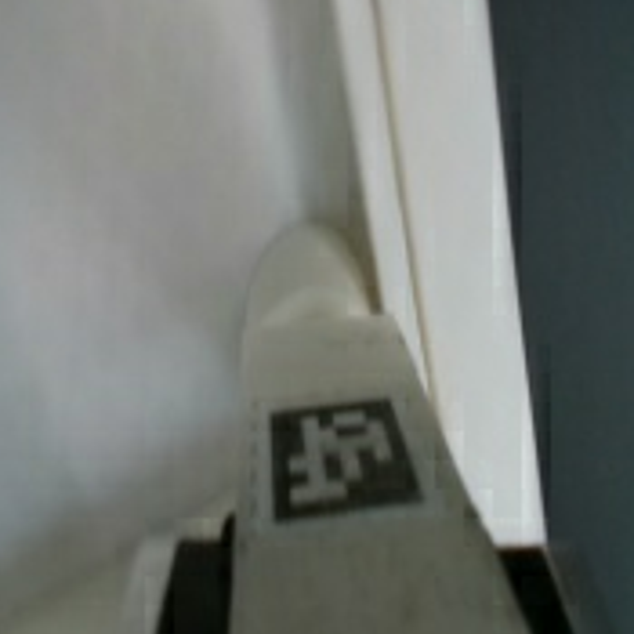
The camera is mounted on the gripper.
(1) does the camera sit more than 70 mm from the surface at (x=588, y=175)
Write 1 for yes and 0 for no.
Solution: 1
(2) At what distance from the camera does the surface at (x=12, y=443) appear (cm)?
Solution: Around 16 cm
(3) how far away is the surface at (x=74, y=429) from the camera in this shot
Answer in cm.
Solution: Around 16 cm
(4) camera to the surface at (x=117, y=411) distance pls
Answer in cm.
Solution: Around 16 cm
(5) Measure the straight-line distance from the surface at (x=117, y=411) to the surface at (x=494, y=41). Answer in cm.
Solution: Around 11 cm
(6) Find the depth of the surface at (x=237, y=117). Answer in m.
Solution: Around 0.14 m
